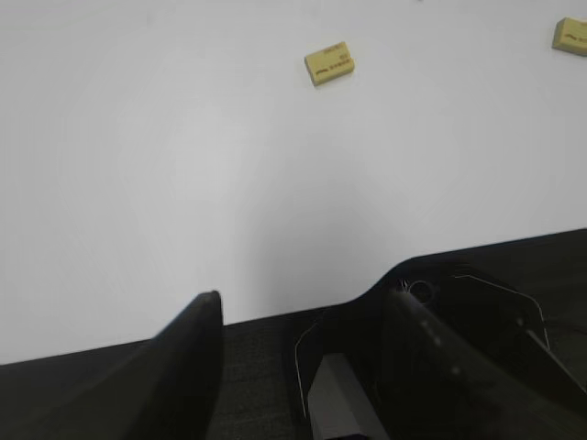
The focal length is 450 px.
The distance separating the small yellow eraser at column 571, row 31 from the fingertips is 34.6 cm.
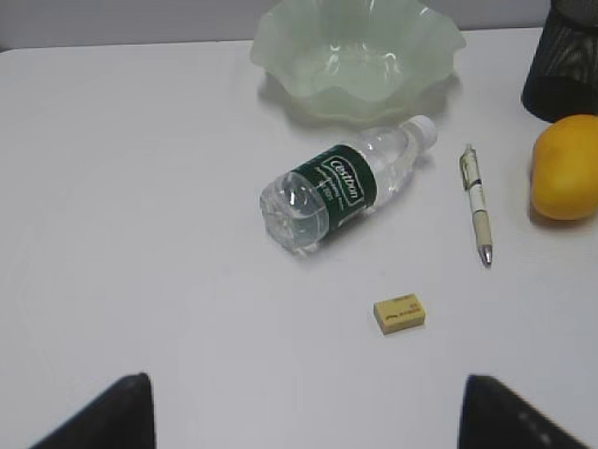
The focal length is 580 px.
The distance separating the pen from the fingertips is 44.2 cm.
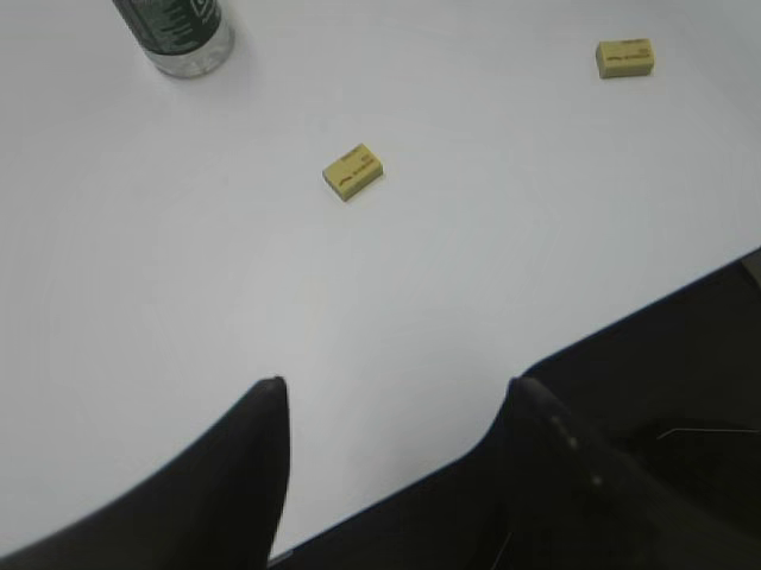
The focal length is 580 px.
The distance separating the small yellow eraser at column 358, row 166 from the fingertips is 25.7 cm.
